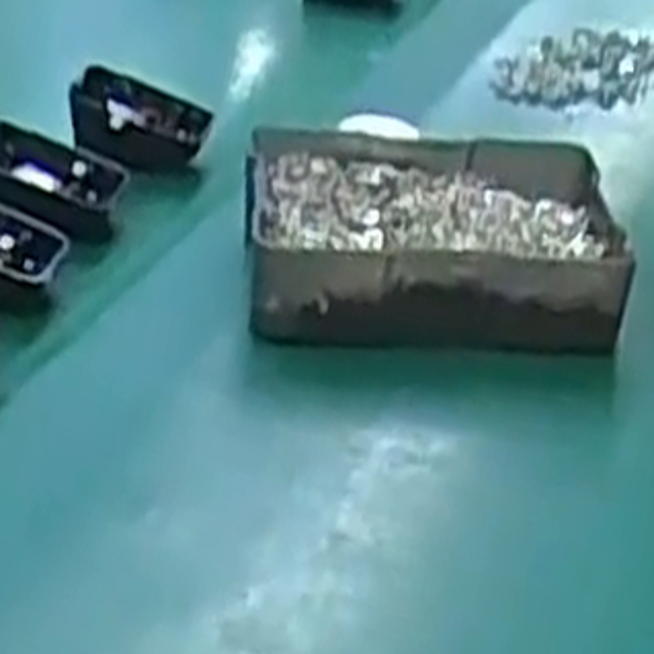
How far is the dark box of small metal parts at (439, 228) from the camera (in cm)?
68.4
